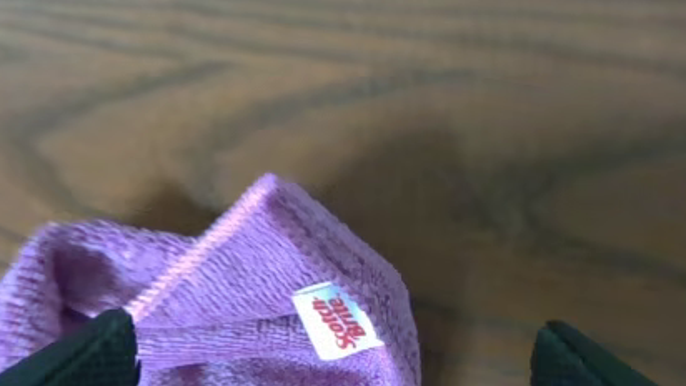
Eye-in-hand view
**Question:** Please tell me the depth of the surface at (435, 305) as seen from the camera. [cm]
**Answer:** 16.0

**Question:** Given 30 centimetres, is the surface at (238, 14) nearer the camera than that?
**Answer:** Yes

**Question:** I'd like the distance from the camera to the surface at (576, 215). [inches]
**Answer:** 6.1

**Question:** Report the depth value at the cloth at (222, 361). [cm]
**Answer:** 16.8

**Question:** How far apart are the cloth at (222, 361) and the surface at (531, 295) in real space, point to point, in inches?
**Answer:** 3.7

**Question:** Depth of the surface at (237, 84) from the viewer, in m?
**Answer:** 0.201

